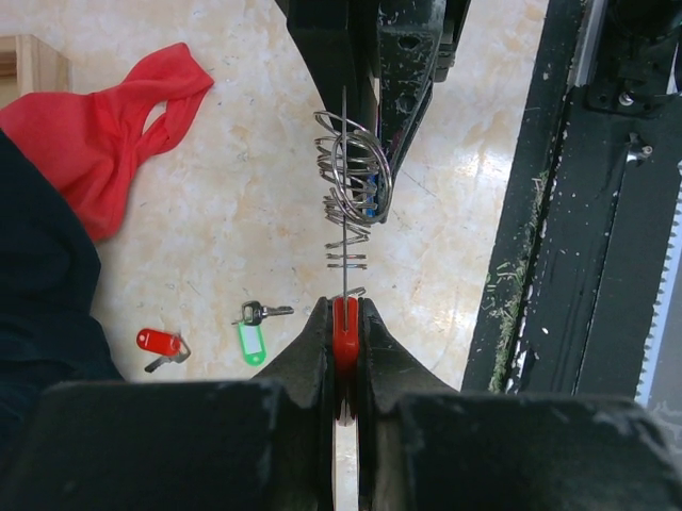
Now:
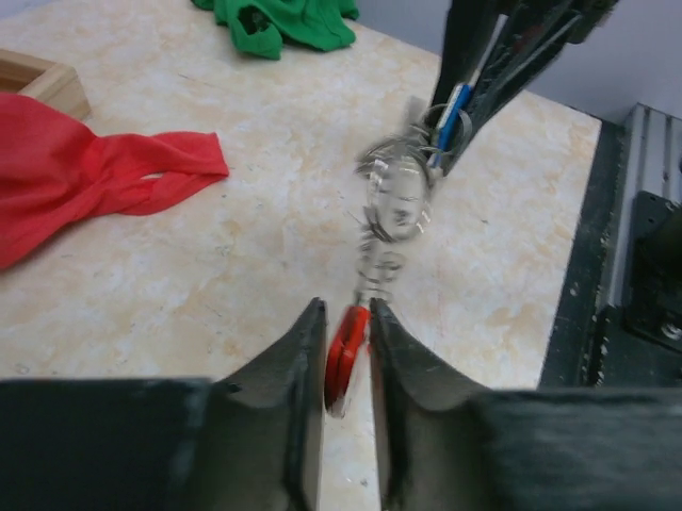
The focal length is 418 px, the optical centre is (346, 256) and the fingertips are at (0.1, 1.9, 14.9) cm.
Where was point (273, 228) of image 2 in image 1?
[271, 119]
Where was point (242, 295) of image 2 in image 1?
[272, 189]
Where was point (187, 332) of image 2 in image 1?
[249, 230]
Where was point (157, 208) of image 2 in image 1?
[177, 139]
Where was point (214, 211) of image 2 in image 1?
[220, 122]
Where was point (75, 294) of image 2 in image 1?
[166, 229]
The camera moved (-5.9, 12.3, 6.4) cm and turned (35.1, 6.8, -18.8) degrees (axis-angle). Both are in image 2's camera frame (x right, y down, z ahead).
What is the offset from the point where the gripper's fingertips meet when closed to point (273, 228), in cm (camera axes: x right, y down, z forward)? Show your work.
Same point in image 1: (271, 119)
Lens distortion: small
With the camera's turn undone = (271, 119) rotated by (-35.1, -6.8, 18.8) degrees = (226, 353)
Parallax in y = 353 - 228 = 125 px
Pixels from centre = 353 - 256 = 97 px
Depth = (focal length × move down - pixels from centre × move ahead) / parallax = (418 × 12.3 - 97 × 6.4) / 125 = (5141.4 - 620.8) / 125 = 4520.6 / 125 = 36.2 cm
Right of the camera = (x - centre x) × depth / focal length = (273 - 346) × 36.2 / 418 = -6.3 cm
Down from the camera = (y - centre y) × depth / focal length = (228 - 256) × 36.2 / 418 = -2.4 cm
Offset = (right, down, depth) - fingertips = (-6.3, -2.4, 36.2) - (0.1, 1.9, 14.9) = (-6.4, -4.3, 21.3) cm
Is that point where the fingertips would close? no
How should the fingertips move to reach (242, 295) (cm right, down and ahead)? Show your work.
Same point in image 1: (272, 189)
Lens distortion: small
With the camera's turn undone = (272, 189) rotated by (-35.1, -6.8, 18.8) degrees = (194, 423)
Parallax in y = 423 - 295 = 128 px
Pixels from centre = 423 - 256 = 167 px
Depth = (focal length × move down - pixels from centre × move ahead) / parallax = (418 × 12.3 - 167 × 6.4) / 128 = (5141.4 - 1068.8) / 128 = 4072.6 / 128 = 31.8 cm
Right of the camera = (x - centre x) × depth / focal length = (242 - 346) × 31.8 / 418 = -7.9 cm
Down from the camera = (y - centre y) × depth / focal length = (295 - 256) × 31.8 / 418 = 3.0 cm
Offset = (right, down, depth) - fingertips = (-7.9, 3.0, 31.8) - (0.1, 1.9, 14.9) = (-8.0, 1.1, 16.9) cm
Is that point where the fingertips would close? no
